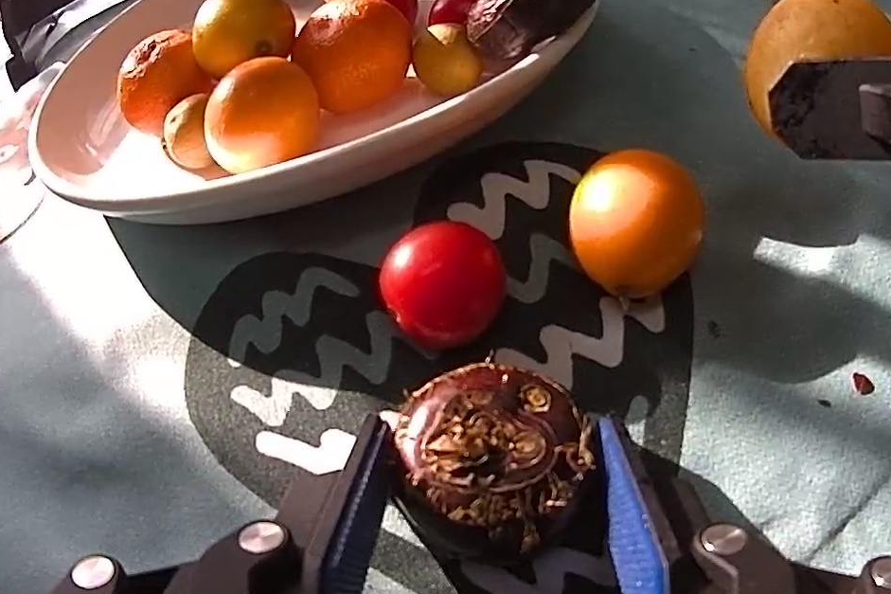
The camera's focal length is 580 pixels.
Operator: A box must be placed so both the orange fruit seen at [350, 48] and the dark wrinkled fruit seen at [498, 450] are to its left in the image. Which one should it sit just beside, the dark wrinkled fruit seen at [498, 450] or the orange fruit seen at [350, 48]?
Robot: the dark wrinkled fruit
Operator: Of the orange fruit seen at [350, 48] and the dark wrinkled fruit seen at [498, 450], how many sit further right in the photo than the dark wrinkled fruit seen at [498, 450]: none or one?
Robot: none
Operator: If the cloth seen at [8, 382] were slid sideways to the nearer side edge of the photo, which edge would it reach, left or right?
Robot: left
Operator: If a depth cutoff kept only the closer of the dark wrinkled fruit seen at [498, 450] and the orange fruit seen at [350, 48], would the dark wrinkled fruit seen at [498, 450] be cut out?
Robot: no
